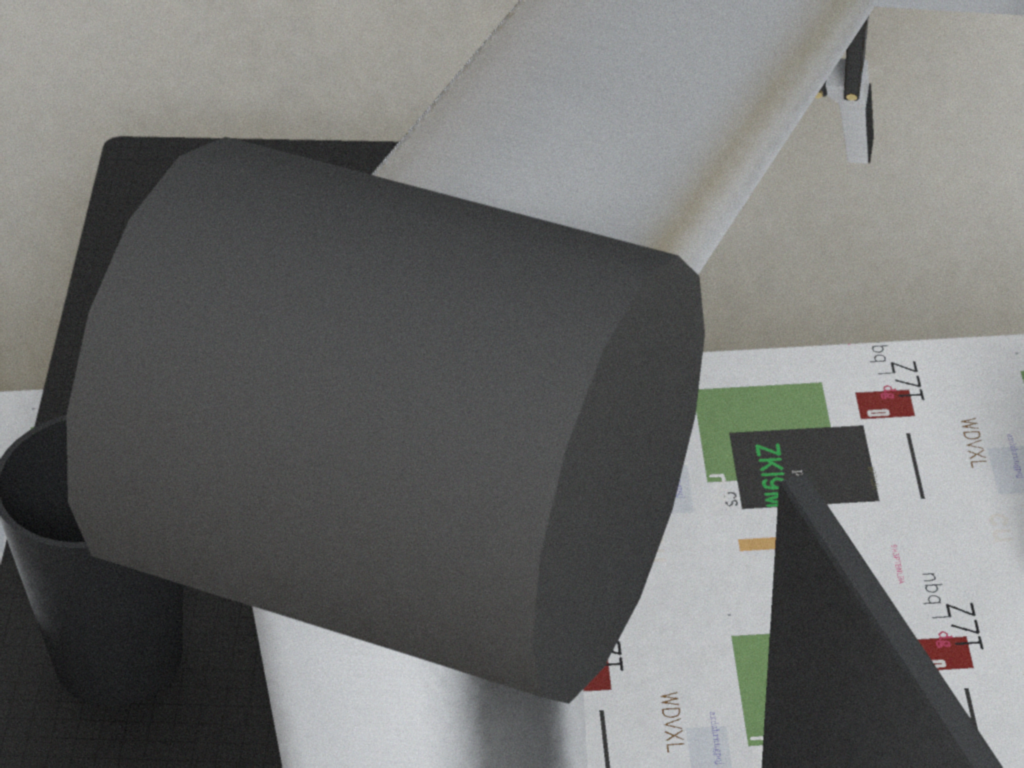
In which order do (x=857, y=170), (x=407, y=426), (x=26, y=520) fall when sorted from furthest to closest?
(x=857, y=170) → (x=26, y=520) → (x=407, y=426)

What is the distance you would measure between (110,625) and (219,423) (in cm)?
53.2

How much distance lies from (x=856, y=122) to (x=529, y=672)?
670mm

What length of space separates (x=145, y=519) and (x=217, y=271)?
0.061 m

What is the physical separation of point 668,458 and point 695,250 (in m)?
0.066

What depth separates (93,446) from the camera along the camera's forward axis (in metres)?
0.686

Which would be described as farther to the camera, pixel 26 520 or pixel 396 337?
pixel 26 520

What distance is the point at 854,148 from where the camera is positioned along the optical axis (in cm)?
132.1

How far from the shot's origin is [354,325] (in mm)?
667

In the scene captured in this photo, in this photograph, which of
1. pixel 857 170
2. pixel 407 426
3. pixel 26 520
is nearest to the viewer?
pixel 407 426

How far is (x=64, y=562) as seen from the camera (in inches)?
45.54

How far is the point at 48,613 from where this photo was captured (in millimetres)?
1191

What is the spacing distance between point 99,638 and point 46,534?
56mm

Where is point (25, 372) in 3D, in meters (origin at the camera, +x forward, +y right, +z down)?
(1.813, -0.298, -0.007)

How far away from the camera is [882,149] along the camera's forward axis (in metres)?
1.734

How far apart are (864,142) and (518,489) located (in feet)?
2.280

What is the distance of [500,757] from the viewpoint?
75.9cm

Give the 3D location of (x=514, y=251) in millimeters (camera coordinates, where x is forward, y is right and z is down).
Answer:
(678, 1, -30)

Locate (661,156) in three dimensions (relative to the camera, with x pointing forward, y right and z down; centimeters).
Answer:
(75.9, 3.8, -5.8)

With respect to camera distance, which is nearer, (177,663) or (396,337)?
(396,337)

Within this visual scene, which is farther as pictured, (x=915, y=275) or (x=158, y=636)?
(x=915, y=275)

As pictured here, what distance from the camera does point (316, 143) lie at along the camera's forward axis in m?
1.499

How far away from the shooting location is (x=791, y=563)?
784mm
